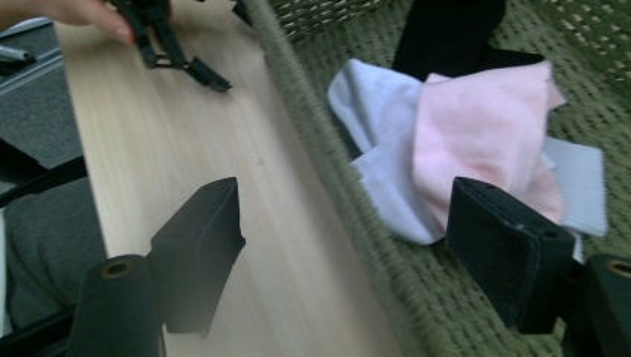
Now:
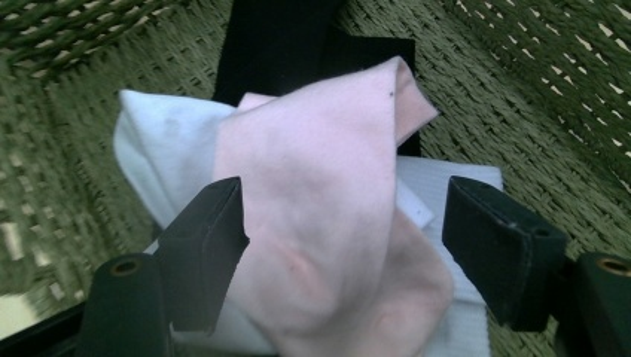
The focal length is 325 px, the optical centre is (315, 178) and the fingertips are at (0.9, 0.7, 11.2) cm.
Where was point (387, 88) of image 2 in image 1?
[544, 77]
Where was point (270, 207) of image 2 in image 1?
[456, 139]
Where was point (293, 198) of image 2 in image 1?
[476, 134]
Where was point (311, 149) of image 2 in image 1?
[492, 106]
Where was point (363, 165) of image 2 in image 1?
[526, 119]
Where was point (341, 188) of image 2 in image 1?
[511, 129]
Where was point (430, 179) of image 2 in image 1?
[549, 147]
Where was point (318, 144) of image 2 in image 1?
[497, 103]
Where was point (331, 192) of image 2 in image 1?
[504, 130]
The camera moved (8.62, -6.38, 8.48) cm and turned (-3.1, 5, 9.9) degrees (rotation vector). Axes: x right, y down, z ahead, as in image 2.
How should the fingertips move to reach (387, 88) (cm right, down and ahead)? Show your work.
Match in image 1: (544, 77)
Lens distortion: small
With the camera's turn undone = (544, 77) rotated by (3.1, -5, -9.9) degrees = (487, 29)
Disparity in x = 487 - 387 = 100 px
Pixels from centre = 487 - 315 = 172 px
Depth = (focal length · move right - pixels from centre · move ahead) / disparity = (325 · 8.62 - 172 · 8.48) / 100 = (2801.5 - 1458.56) / 100 = 1342.94 / 100 = 13.4 cm
Right of the camera = (x - centre x) · depth / focal length = (387 - 315) · 13.4 / 325 = 3.0 cm
Down from the camera = (y - centre y) · depth / focal length = (88 - 178) · 13.4 / 325 = -3.7 cm
Offset = (right, down, depth) - fingertips = (3.0, -3.7, 13.4) - (0.9, 0.7, 11.2) = (2.1, -4.4, 2.2) cm
Between the fingers? no
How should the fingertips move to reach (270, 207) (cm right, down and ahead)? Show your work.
Match in image 1: (456, 139)
Lens distortion: small
With the camera's turn undone = (456, 139) rotated by (3.1, -5, -9.9) degrees = (415, 102)
Disparity in x = 415 - 270 = 145 px
Pixels from centre = 415 - 315 = 100 px
Depth = (focal length · move right - pixels from centre · move ahead) / disparity = (325 · 8.62 - 100 · 8.48) / 145 = (2801.5 - 848) / 145 = 1953.5 / 145 = 13.5 cm
Right of the camera = (x - centre x) · depth / focal length = (270 - 315) · 13.5 / 325 = -1.9 cm
Down from the camera = (y - centre y) · depth / focal length = (207 - 178) · 13.5 / 325 = 1.2 cm
Offset = (right, down, depth) - fingertips = (-1.9, 1.2, 13.5) - (0.9, 0.7, 11.2) = (-2.8, 0.5, 2.3) cm
Between the fingers? no
